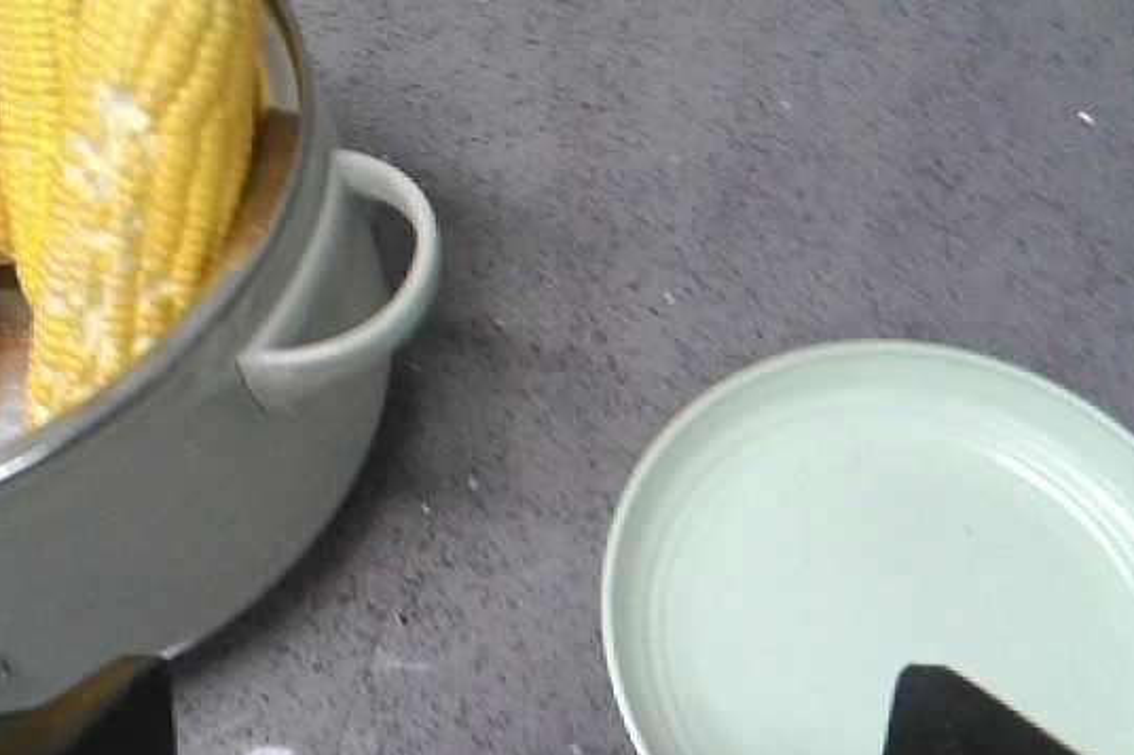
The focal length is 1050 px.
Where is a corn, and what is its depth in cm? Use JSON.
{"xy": [151, 168], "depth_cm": 26.0}
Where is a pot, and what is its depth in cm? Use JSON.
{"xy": [119, 529], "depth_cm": 26.1}
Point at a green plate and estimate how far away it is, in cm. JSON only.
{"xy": [866, 508], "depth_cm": 36.1}
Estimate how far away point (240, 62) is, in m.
0.263
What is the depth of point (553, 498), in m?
0.376
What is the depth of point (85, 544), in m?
0.258
